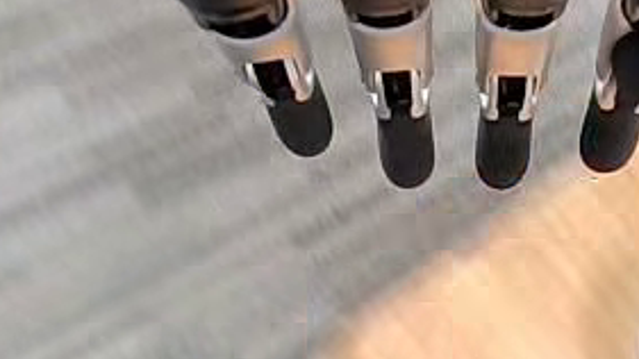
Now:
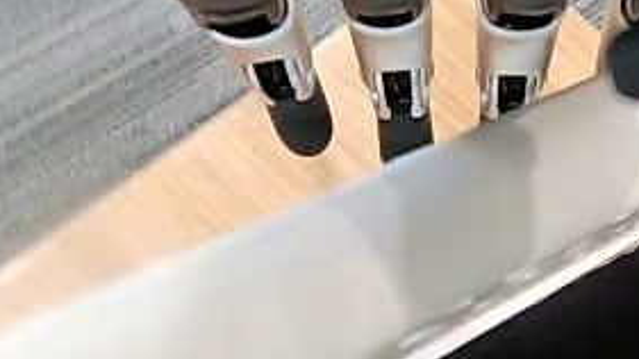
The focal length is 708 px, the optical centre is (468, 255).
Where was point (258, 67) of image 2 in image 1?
on the gripper
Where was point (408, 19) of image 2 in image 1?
on the gripper
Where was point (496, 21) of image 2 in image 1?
on the gripper
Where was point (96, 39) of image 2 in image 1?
out of view
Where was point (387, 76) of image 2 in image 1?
on the gripper
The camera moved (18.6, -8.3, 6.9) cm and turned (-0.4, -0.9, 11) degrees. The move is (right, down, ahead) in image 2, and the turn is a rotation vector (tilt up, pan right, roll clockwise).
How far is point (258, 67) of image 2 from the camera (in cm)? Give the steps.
In image 1: it moves with the camera, so can't triangulate
Estimated depth ~ 14.0 cm
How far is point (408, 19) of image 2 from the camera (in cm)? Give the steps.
In image 1: it moves with the camera, so can't triangulate
Estimated depth ~ 13.8 cm
